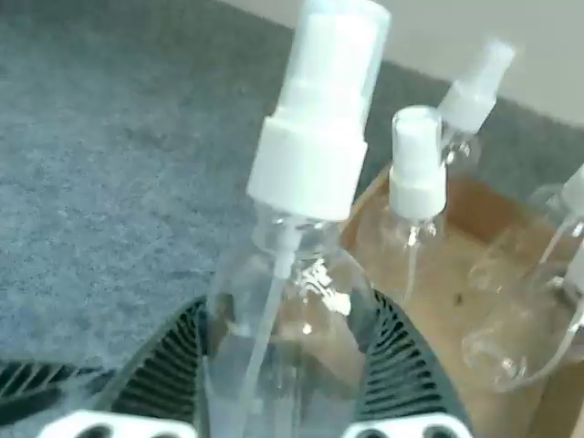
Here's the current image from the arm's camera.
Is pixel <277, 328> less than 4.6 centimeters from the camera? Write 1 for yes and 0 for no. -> 0
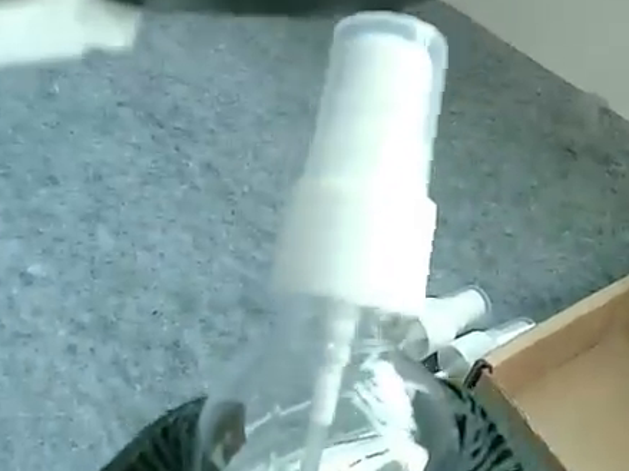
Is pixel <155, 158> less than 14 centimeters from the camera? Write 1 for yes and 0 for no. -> 0
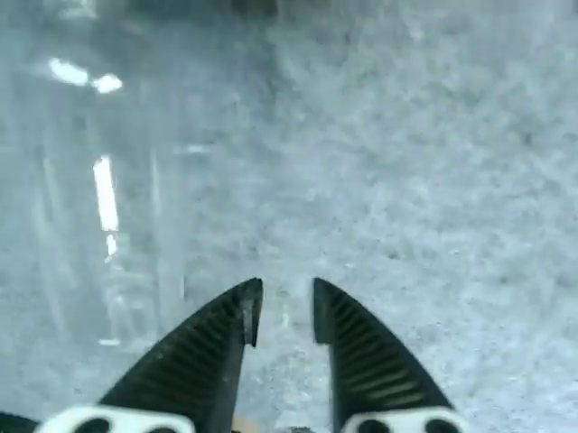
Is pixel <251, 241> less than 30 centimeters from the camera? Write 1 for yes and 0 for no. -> 1
